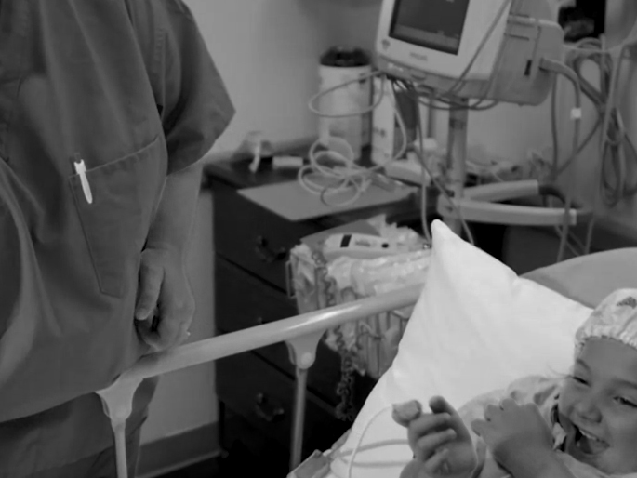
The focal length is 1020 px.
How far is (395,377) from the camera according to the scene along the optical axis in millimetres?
1508

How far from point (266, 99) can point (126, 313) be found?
5.17ft

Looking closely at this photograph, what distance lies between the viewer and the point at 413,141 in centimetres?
234

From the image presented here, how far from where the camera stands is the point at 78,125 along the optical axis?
3.46 feet

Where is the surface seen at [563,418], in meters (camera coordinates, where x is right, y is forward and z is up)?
(0.29, 1.24, -0.21)

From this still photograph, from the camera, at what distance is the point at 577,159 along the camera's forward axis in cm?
218

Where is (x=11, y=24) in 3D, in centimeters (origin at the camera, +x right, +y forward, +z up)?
(-31, 100, 21)

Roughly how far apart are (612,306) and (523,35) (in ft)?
2.49

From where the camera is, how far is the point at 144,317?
1.20m

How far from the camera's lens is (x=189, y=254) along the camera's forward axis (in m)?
2.48

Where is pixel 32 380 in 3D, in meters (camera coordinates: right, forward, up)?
(-0.30, 1.06, -0.15)

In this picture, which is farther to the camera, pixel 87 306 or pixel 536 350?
pixel 536 350

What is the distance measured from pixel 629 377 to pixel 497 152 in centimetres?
129

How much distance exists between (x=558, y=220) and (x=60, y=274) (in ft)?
4.01

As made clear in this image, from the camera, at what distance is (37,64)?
1.02m

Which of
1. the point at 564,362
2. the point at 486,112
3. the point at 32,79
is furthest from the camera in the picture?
the point at 486,112

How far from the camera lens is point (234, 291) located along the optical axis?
2452 millimetres

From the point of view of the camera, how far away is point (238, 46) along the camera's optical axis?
8.40 ft

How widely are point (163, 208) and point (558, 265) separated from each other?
638mm

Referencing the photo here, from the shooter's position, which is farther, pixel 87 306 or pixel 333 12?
pixel 333 12

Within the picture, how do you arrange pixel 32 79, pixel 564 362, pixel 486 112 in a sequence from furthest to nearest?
pixel 486 112, pixel 564 362, pixel 32 79

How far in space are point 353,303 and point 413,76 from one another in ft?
2.14

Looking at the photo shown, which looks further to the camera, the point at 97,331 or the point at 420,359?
the point at 420,359
